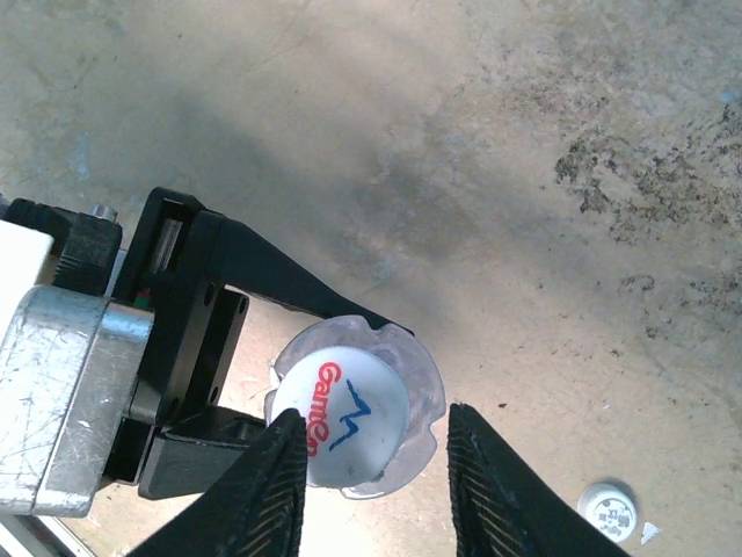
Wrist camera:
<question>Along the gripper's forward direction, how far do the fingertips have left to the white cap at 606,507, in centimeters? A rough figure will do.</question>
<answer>10 cm</answer>
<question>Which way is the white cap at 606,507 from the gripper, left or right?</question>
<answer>right</answer>
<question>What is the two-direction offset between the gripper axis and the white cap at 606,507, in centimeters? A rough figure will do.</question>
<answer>right: 13 cm and down: 17 cm</answer>
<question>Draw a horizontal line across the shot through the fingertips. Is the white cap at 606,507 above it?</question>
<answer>no</answer>
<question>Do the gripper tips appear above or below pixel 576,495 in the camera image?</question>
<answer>above</answer>
